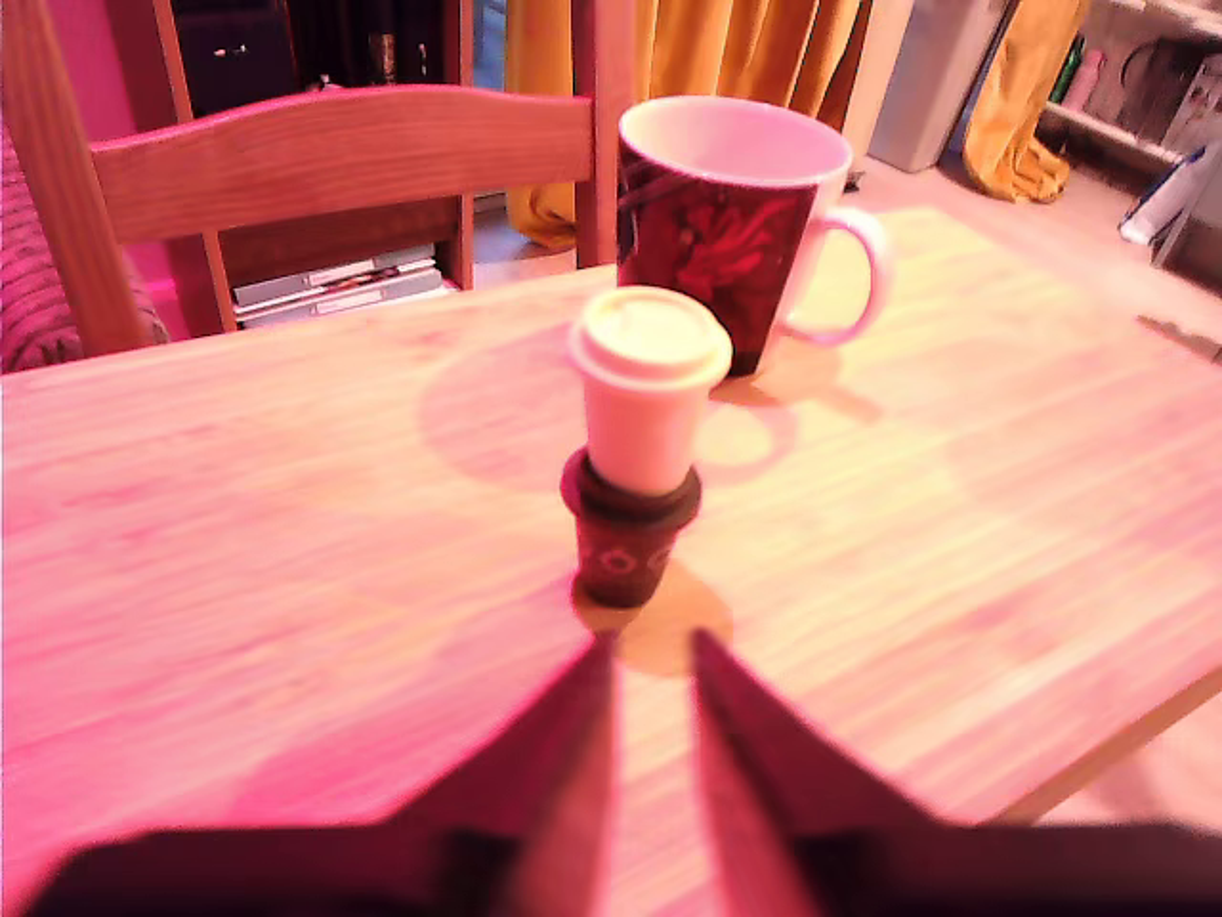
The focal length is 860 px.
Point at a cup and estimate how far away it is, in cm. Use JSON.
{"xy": [732, 182], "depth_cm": 27.3}
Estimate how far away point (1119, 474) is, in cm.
30.7
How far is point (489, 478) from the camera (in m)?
0.273
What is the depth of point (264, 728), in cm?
20.1
